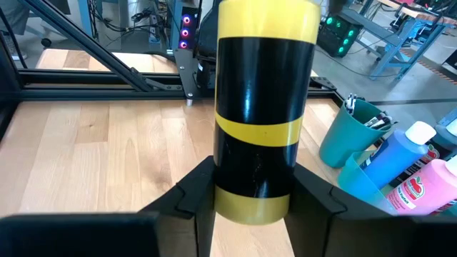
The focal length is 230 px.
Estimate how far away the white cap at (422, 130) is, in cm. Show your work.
Real size ≈ 3.0 cm
Endpoints: (412, 141), (428, 125)
Size in pixels = √((428 - 412)² + (141 - 125)²) = 23 px
Distance from the camera = focal length × real size / size in pixels = 230 × 3.0 / 23 = 30.0 cm
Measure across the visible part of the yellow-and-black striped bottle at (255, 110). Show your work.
Real size ≈ 3.1 cm
Endpoints: (215, 109), (303, 113)
Size in pixels = √((303 - 215)² + (113 - 109)²) = 88 px
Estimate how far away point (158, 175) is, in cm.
35.8
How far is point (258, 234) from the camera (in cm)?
32.8
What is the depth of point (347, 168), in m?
0.41
